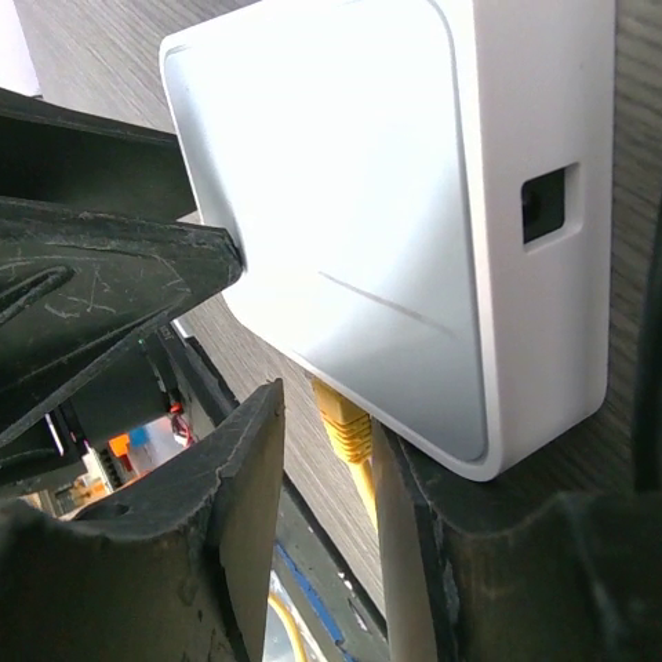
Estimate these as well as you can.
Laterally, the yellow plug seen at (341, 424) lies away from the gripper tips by 5 mm right.
